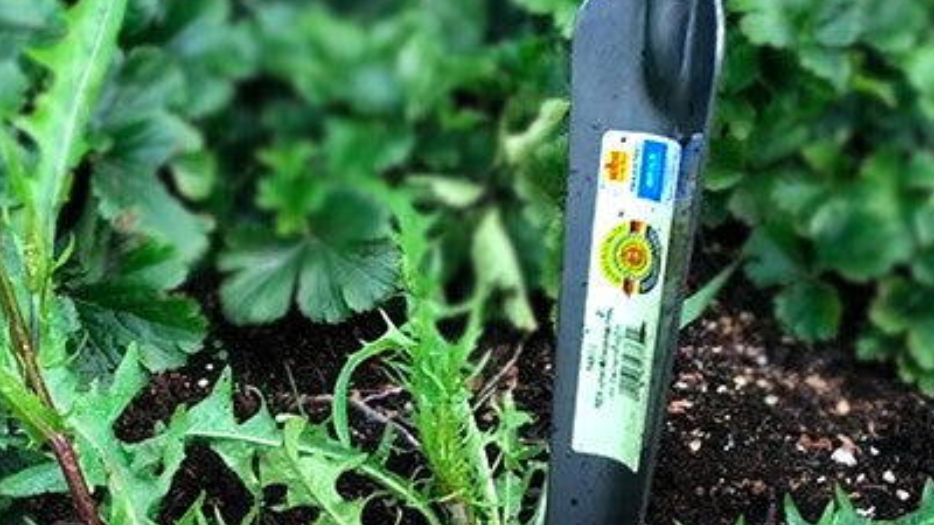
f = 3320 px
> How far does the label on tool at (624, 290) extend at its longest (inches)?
3.2 inches
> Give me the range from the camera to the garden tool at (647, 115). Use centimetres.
82.9 centimetres
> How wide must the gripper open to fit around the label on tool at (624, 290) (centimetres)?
1.9 centimetres
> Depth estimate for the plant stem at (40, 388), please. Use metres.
0.783 metres
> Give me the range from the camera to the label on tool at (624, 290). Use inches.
33.0 inches
